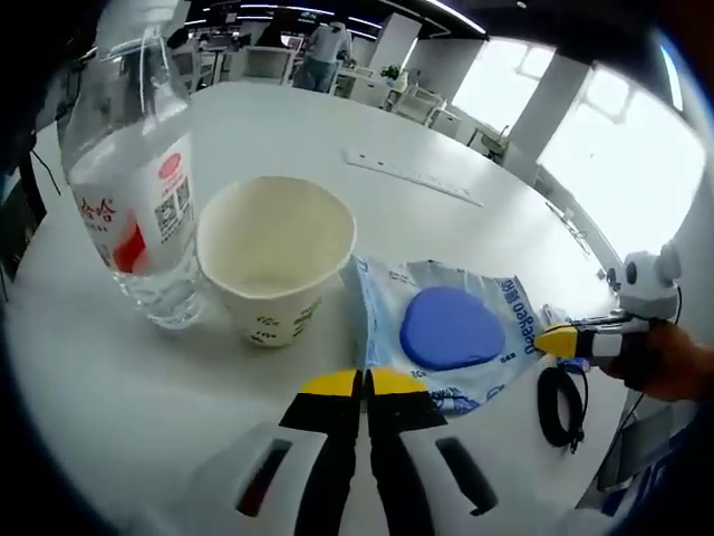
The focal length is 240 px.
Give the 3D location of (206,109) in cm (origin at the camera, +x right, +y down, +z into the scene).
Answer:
(-33.2, -32.9, 33.3)

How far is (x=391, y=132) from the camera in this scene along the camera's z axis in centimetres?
54.0

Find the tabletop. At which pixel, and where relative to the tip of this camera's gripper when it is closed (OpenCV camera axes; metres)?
[335, 124], offset (-0.058, -0.353, 0.314)

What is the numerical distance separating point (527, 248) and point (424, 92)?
2.86 metres

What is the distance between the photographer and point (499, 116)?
2.63 meters

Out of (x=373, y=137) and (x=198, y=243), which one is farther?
(x=373, y=137)

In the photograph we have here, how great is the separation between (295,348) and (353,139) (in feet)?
1.31

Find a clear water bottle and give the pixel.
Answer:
(138, 169)

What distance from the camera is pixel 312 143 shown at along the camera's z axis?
0.33 meters

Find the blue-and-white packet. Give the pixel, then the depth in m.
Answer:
[446, 331], 0.158 m

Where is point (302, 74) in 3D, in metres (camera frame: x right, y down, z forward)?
(-0.640, -2.013, 1.813)

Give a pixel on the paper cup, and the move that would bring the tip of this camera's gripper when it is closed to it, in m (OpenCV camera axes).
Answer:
(275, 260), offset (-0.052, -0.054, 0.014)

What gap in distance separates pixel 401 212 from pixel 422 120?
2.90 metres

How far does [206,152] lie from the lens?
0.23 meters

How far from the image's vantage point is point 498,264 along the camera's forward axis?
0.29m

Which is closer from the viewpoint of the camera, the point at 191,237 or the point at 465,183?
the point at 191,237

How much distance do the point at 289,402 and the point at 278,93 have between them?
0.77 metres

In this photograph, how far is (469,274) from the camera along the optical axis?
21.2cm

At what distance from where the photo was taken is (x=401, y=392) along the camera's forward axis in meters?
0.08

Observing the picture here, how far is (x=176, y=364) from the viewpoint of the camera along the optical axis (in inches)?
3.83

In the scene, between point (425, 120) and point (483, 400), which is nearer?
point (483, 400)
